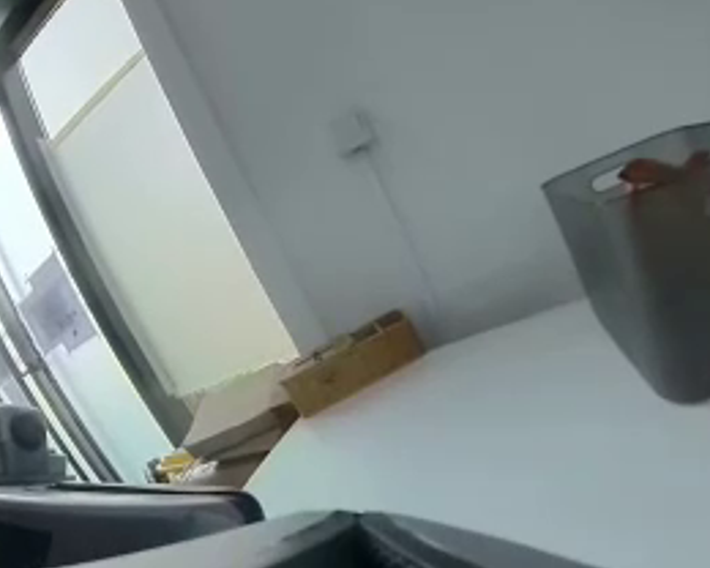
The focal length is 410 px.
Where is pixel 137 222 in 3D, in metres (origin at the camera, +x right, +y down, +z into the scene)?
(-0.827, -0.242, 1.467)

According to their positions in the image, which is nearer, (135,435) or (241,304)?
(241,304)

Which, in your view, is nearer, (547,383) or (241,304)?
(547,383)

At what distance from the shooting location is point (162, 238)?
145.1cm

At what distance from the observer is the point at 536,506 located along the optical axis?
350 millimetres

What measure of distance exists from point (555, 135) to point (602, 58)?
186 millimetres

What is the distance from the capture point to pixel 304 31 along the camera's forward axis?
844 mm

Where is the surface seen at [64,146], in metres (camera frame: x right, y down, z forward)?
(-1.222, -0.596, 1.500)

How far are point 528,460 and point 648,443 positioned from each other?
0.131m

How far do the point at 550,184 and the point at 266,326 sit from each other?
1.048 m

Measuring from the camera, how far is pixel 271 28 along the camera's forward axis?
0.860 m

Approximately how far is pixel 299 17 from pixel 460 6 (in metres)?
0.350

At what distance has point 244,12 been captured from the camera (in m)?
0.863

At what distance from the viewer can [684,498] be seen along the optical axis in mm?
264

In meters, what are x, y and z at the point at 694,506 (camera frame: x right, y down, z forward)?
(0.279, 0.178, 0.250)

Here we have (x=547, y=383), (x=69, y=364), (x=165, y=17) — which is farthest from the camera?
(x=69, y=364)

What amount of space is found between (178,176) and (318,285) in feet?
2.444

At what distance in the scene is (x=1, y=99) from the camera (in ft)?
4.751

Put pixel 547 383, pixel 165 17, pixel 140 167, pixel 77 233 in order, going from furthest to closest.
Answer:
pixel 77 233 > pixel 140 167 > pixel 165 17 > pixel 547 383

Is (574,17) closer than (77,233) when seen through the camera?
Yes

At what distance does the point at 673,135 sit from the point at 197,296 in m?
1.454

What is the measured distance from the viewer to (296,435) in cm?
78.1

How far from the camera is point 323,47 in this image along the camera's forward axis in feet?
2.773
